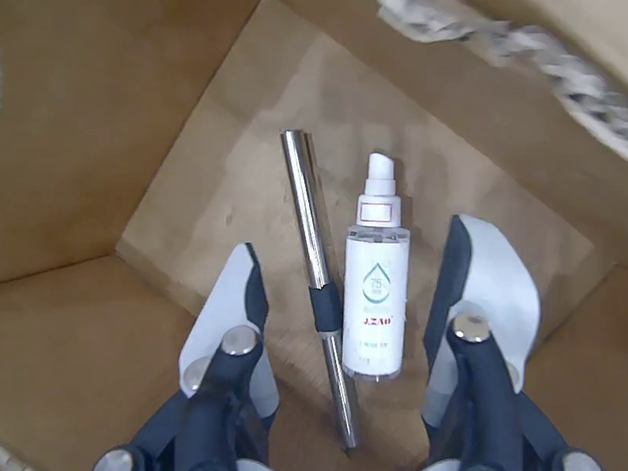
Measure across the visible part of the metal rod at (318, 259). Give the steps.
Actual size ≈ 22.7 cm
Opposite edges: (294, 130), (354, 449)
Size in pixels = √((354 - 294)² + (449 - 130)²) = 325 px
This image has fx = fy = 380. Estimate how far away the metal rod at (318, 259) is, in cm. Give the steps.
Depth = focal length · actual size / size in pixels = 380 · 22.7 / 325 = 26.5 cm
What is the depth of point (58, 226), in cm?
21.5
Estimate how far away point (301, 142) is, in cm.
24.4
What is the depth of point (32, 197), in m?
0.184
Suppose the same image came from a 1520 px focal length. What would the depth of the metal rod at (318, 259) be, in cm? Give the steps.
Depth = focal length · actual size / size in pixels = 1520 · 22.7 / 325 = 106.2 cm
